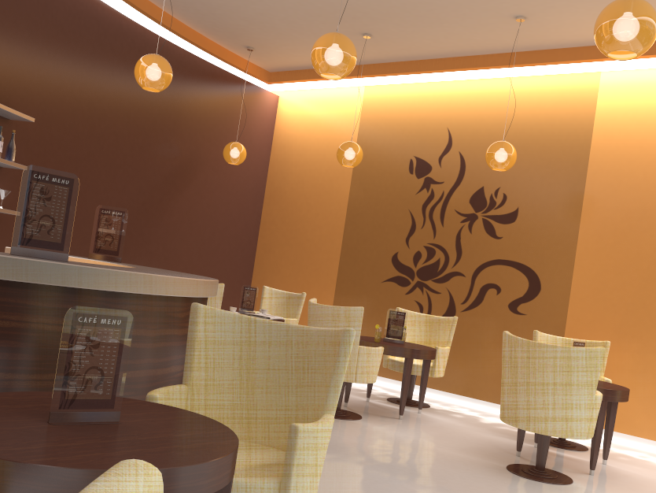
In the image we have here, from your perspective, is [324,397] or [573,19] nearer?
[324,397]

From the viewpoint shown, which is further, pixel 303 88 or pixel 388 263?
pixel 303 88

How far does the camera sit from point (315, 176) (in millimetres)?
9801

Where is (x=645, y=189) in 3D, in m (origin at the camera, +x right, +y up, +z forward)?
(3.27, 0.59, 7.21)

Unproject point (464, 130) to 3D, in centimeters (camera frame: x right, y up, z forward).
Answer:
(166, 141, 852)

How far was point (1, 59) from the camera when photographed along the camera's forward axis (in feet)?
20.6

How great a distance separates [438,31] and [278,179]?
3.53 m

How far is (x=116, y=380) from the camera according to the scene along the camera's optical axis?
2.07m

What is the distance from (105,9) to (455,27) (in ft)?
12.3

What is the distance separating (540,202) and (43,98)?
5.35 metres

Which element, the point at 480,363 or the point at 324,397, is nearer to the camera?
the point at 324,397

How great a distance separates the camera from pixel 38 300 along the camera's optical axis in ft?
9.86

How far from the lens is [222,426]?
2218mm

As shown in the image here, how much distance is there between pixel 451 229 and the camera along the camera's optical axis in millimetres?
8452

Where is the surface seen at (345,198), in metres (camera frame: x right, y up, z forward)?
(0.24, 0.65, 9.44)

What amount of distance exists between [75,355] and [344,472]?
9.20ft

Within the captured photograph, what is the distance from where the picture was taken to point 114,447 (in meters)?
1.80

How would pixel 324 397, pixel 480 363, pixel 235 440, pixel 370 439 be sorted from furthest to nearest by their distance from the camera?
pixel 480 363
pixel 370 439
pixel 324 397
pixel 235 440

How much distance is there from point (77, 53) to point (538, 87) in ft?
16.6

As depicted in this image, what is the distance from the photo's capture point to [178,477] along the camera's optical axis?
1713 millimetres

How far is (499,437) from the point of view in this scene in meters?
6.37

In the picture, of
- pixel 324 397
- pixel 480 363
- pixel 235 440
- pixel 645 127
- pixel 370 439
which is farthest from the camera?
pixel 480 363

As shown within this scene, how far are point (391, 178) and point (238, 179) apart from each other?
2.23m
